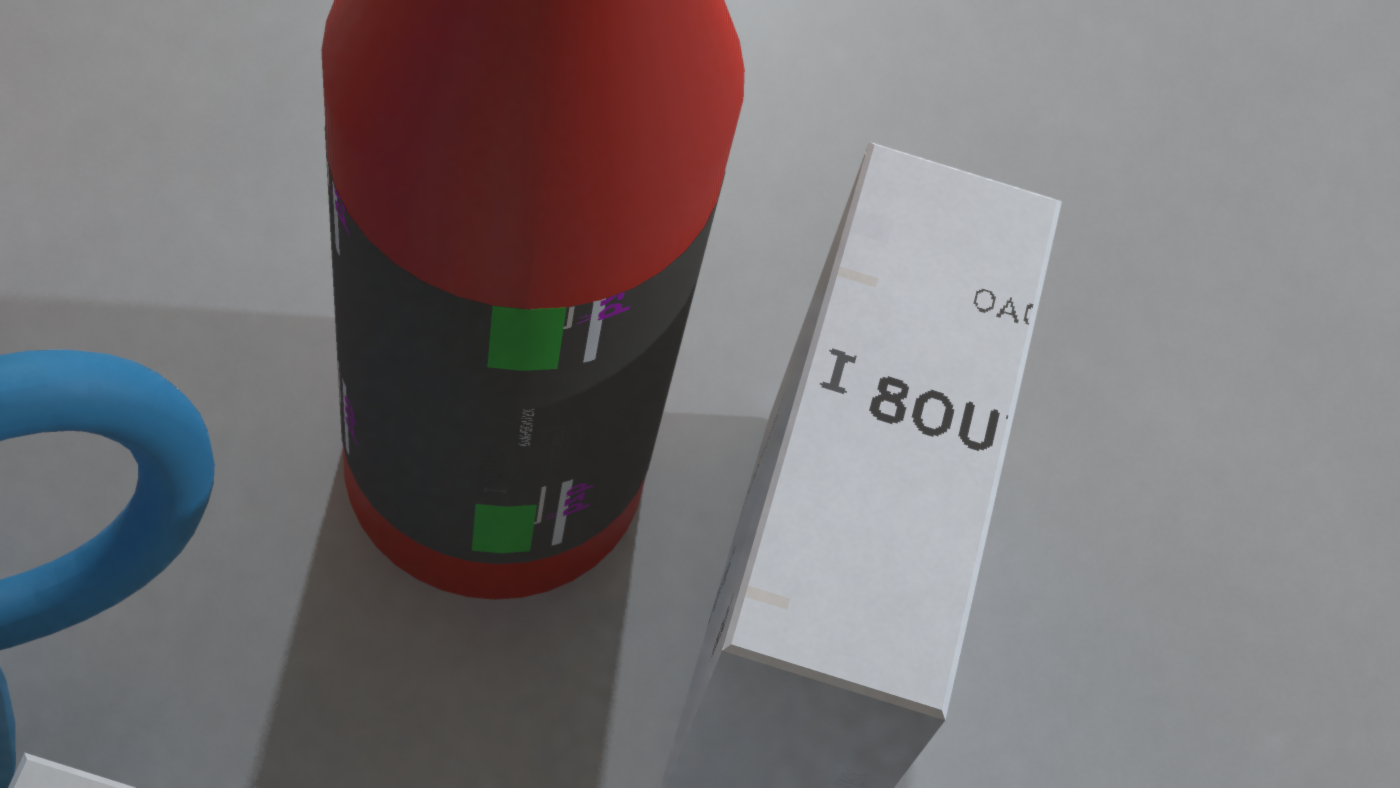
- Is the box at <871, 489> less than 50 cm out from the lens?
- yes
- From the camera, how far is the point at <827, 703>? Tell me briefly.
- Approximately 23.8 cm.
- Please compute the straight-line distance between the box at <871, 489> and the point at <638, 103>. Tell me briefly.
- Around 5.8 cm, point to point.
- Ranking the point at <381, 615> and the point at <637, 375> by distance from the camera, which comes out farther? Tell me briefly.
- The point at <381, 615>.
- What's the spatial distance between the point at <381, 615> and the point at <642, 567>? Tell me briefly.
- Looks like 4.3 cm.
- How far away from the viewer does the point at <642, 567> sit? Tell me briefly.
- 32.6 cm or so.
